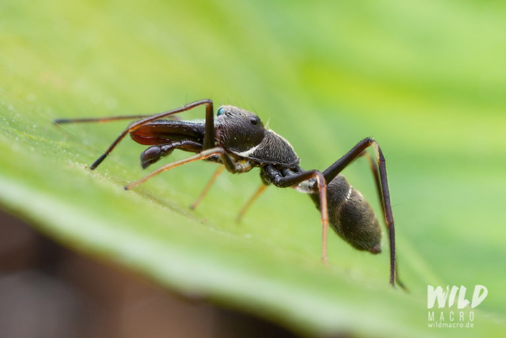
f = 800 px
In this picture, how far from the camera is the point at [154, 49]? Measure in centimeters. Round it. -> 3 centimeters
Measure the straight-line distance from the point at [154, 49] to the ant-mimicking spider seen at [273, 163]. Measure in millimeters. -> 7 millimeters
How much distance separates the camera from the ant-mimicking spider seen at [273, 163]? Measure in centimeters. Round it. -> 3 centimeters
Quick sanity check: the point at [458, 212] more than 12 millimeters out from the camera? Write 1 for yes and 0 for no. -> 1
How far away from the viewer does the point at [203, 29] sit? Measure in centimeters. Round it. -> 3 centimeters
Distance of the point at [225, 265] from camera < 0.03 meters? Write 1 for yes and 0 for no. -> 1
